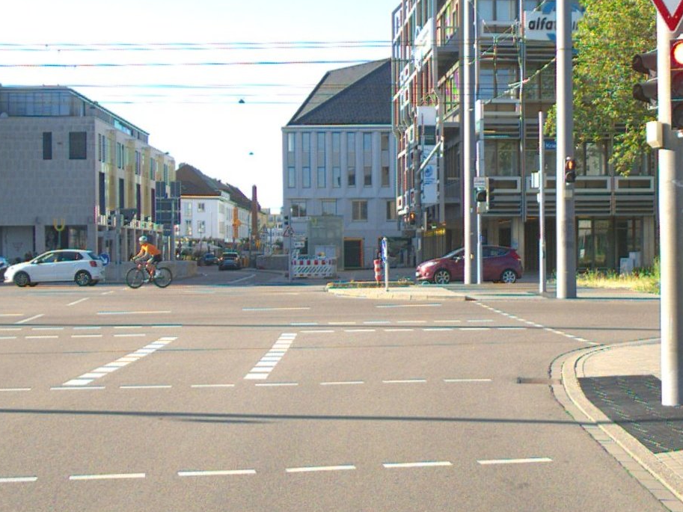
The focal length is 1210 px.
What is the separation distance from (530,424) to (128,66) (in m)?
28.6

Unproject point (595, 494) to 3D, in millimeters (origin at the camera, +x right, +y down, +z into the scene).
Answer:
(1565, 1404, 7376)

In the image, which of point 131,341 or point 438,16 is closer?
point 131,341

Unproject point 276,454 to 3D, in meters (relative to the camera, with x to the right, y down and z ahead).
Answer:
(-0.46, 1.34, 8.64)

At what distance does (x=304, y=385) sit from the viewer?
42.1 feet

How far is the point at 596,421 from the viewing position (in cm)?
1046

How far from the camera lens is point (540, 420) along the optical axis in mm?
10296

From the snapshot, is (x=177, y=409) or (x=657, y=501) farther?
(x=177, y=409)

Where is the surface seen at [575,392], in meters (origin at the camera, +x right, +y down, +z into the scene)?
(2.40, 1.35, 12.32)

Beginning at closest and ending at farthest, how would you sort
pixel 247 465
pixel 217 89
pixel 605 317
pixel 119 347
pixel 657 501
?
pixel 657 501 → pixel 247 465 → pixel 119 347 → pixel 605 317 → pixel 217 89

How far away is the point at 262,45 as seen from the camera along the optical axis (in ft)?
112

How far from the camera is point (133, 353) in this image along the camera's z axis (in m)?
16.9

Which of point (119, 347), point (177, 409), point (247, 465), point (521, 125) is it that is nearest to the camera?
point (247, 465)

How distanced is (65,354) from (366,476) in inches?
385

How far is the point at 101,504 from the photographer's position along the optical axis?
7156 millimetres

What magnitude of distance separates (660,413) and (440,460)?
9.79 ft

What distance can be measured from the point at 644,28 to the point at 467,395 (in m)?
52.0

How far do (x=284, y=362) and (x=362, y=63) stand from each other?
23.1 metres

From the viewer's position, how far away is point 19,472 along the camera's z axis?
8.11 metres

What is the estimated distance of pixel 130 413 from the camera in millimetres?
10802

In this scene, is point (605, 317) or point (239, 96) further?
point (239, 96)

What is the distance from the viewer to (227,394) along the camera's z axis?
39.9 feet

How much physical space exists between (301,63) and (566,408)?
2722 centimetres
